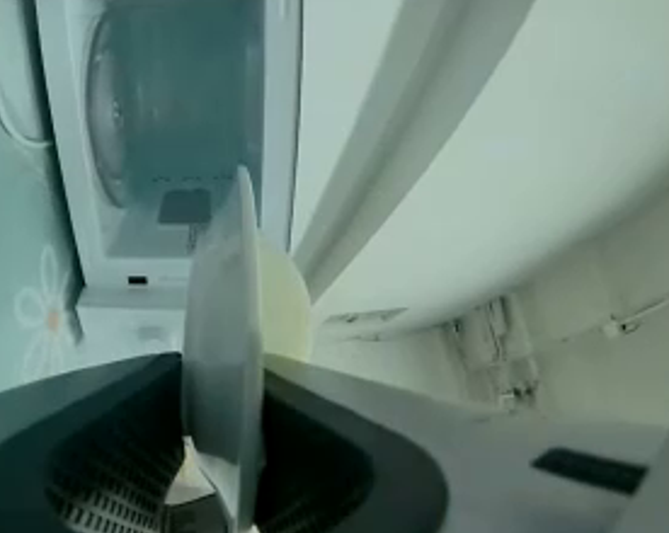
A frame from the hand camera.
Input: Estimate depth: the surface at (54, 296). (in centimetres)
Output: Close to 31.8 cm.
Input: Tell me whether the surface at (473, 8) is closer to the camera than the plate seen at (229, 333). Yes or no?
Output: no
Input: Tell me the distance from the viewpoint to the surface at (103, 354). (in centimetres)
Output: Around 39.3 cm.
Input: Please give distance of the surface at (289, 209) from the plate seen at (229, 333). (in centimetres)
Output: About 29.3 cm.
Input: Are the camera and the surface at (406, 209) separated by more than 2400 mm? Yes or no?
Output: no
